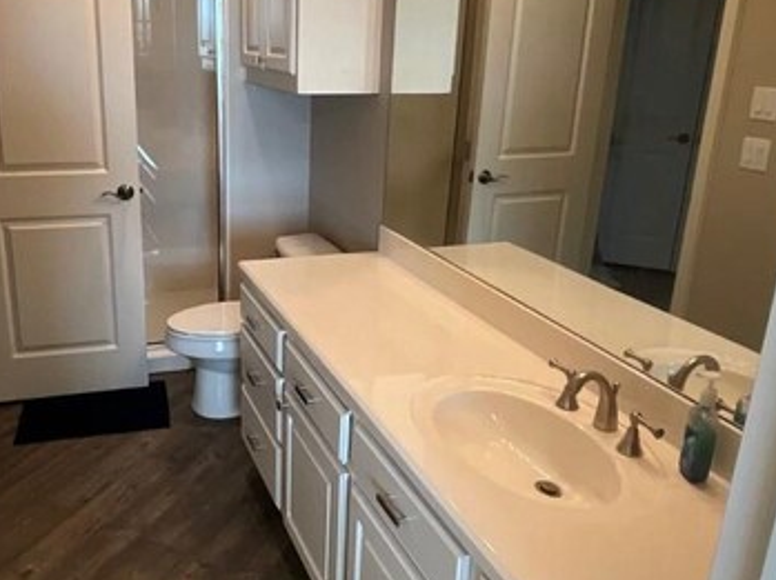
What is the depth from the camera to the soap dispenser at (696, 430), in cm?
127.0
